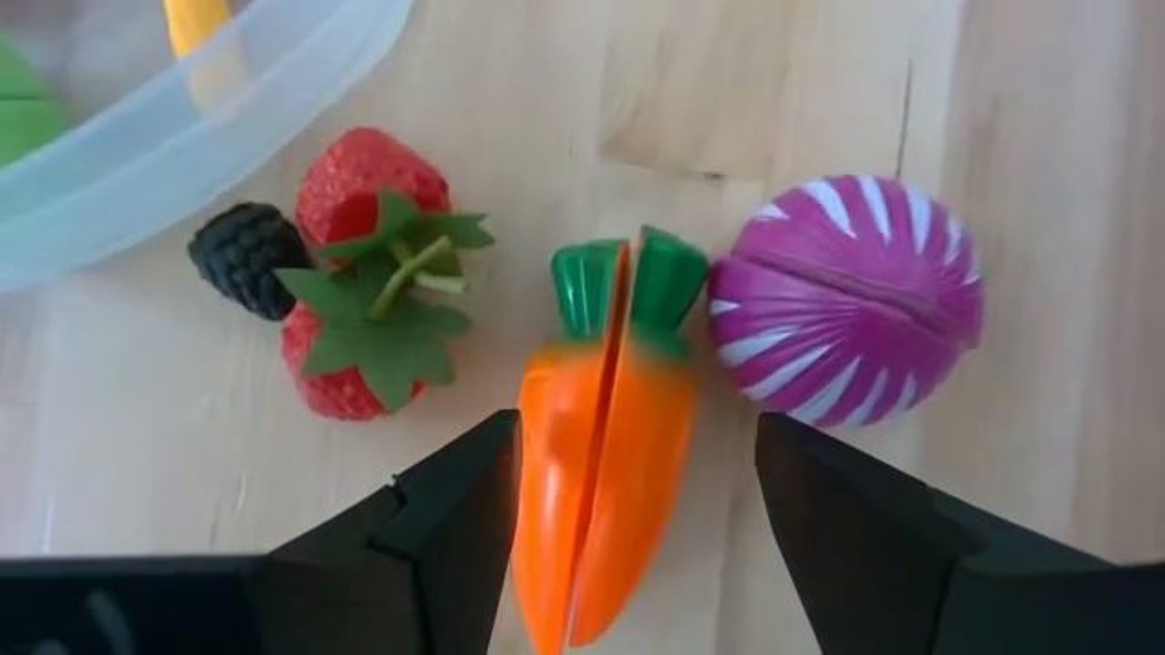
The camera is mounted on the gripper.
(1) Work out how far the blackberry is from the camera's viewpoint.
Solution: 12.6 cm
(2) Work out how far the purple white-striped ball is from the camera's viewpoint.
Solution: 10.8 cm
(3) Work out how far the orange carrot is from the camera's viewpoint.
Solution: 11.5 cm
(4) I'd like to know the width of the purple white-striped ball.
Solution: 5.2 cm
